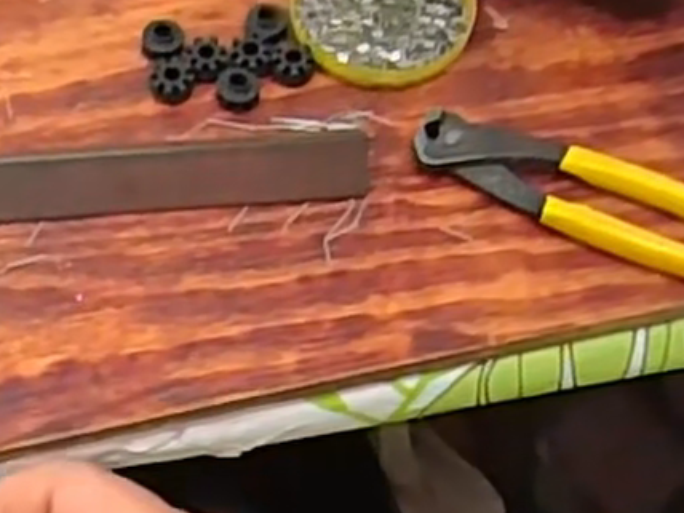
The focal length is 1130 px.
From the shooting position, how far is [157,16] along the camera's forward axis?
1.728ft

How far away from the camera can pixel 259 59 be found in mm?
509

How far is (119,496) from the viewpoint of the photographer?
0.254 metres

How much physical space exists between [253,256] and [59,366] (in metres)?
0.091

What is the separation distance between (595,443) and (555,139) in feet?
2.419

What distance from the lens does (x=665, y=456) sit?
115.5 centimetres

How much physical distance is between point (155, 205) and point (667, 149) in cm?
22.5

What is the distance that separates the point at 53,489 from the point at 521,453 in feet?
3.281

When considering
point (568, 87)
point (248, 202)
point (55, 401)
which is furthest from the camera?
point (568, 87)

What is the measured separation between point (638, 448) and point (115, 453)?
82.4cm

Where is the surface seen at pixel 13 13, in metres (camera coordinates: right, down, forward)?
(-0.155, -0.115, 0.528)

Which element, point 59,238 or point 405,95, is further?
point 405,95

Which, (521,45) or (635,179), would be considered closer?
(635,179)

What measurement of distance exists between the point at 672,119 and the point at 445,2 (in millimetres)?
117

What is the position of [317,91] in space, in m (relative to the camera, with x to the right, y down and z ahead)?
(-0.011, -0.074, 0.514)

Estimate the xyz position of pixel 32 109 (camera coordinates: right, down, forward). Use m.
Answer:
(-0.137, -0.065, 0.497)

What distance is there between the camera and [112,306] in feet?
1.479

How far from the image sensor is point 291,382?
44.1 cm

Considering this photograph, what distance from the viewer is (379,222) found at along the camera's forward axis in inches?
18.84

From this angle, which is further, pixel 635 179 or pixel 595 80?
pixel 595 80

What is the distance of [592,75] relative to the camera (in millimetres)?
532

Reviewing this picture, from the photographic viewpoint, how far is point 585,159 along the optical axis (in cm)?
48.5

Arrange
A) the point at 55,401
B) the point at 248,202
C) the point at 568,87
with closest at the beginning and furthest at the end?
the point at 55,401
the point at 248,202
the point at 568,87
